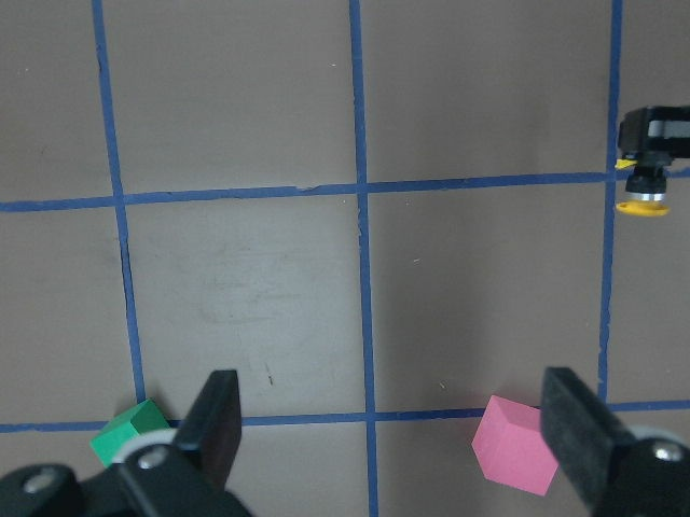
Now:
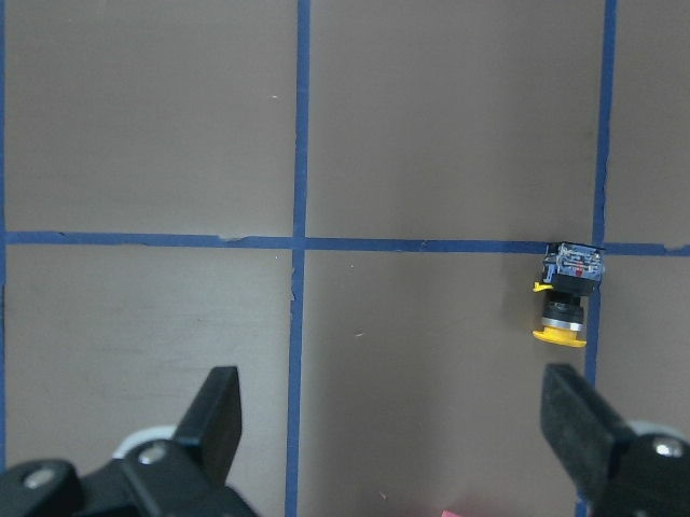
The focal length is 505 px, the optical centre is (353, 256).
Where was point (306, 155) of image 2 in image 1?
[364, 114]
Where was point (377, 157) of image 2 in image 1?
[424, 111]
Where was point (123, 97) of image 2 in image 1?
[209, 76]
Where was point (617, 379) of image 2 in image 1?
[629, 282]
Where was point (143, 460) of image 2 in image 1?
on the gripper
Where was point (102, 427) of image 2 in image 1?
[216, 346]
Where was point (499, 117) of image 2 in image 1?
[525, 69]
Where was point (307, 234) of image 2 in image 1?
[369, 180]
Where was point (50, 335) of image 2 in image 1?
[168, 276]
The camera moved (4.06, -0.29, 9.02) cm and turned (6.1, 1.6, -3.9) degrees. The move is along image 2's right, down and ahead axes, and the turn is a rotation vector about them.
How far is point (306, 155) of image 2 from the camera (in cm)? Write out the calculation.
In image 1: (364, 114)
Lens distortion: small
With the camera's turn undone = (364, 114) rotated by (-6.1, -1.6, 3.9) degrees = (357, 171)
Disparity in x = 357 − 306 = 51 px
Pixels from centre = 357 − 353 = 4 px
Depth = (focal length × move right − pixels from centre × move ahead) ÷ disparity = (505 × 4.06 − 4 × 9.02) ÷ 51 = (2050.3 − 36.08) ÷ 51 = 2014.22 ÷ 51 = 39.5 cm
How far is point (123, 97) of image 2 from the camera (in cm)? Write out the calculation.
In image 1: (209, 76)
Lens distortion: small
With the camera's turn undone = (209, 76) rotated by (-6.1, -1.6, 3.9) degrees = (209, 124)
Disparity in x = 209 − 123 = 86 px
Pixels from centre = 209 − 353 = -144 px
Depth = (focal length × move right − pixels from centre × move ahead) ÷ disparity = (505 × 4.06 − (-144) × 9.02) ÷ 86 = (2050.3 − (-1298.88)) ÷ 86 = 3349.18 ÷ 86 = 38.9 cm
